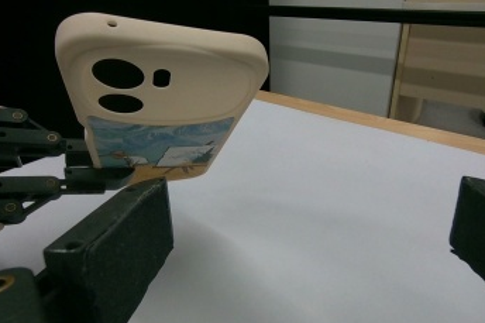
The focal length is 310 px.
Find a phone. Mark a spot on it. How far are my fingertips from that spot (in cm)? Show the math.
Where the fingertips would meet: at (308, 186), depth ≈ 11.2 cm
Phone: at (169, 122), depth ≈ 16.1 cm
Ahead = object depth - fingertip depth = 16.1 - 11.2 = 4.9 cm
Right of the fingertips ≈ -6.9 cm
Down from the fingertips ≈ -3.1 cm
Straight-line distance = √(ahead² + right² + down²) = √(4.9² + (-6.9)² + (-3.1)²) = 9.0 cm
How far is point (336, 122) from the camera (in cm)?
48.5
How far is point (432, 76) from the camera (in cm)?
135.6
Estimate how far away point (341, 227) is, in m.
0.28
